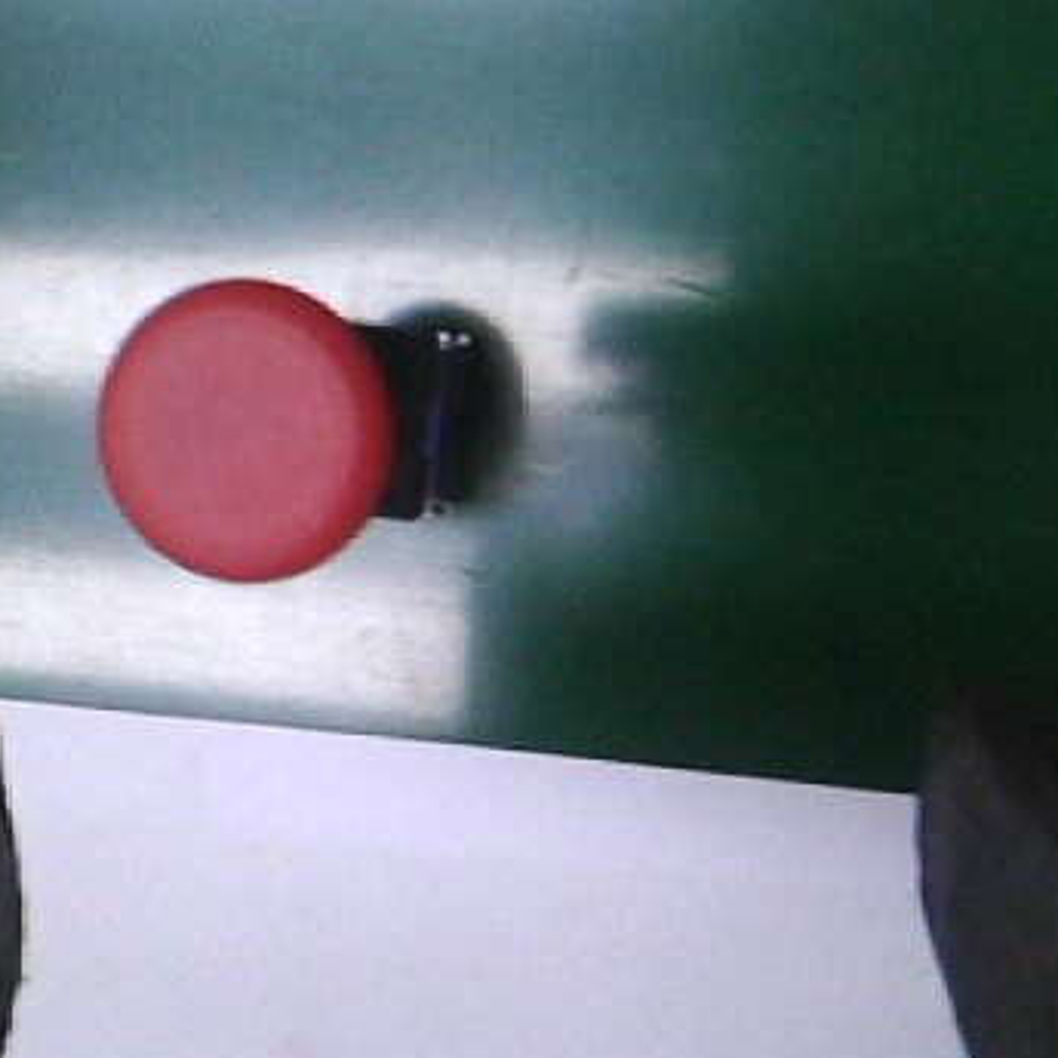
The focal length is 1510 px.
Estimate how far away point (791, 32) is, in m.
0.243
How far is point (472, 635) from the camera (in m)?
0.257
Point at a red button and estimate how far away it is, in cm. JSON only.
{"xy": [241, 425], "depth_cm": 16.9}
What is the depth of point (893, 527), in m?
0.245
